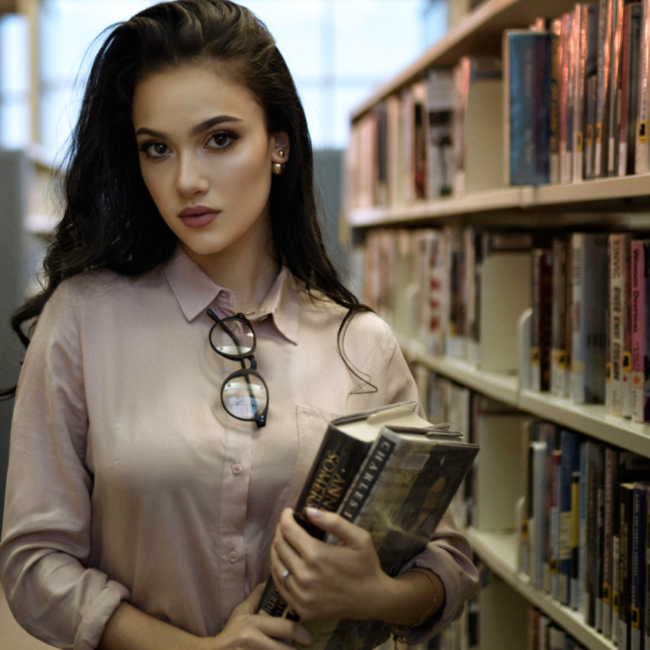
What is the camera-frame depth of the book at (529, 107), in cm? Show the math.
Edges: (526, 29), (526, 185)
Physical span parallel to the image plane ≈ 26.7 cm
Span in the image = 185 - 29 = 156 px
Focal length ≈ 920 px
Depth = focal length * physical span / span in the image = 920 * 26.7 / 156 = 157.5 cm
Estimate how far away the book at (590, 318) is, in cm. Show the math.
Edges: (589, 233), (588, 403)
Physical span parallel to the image plane ≈ 27.2 cm
Span in the image = sqrt((589 - 588)^2 + (403 - 233)^2) = 170 px
Depth = focal length * physical span / span in the image = 920 * 27.2 / 170 = 147.2 cm
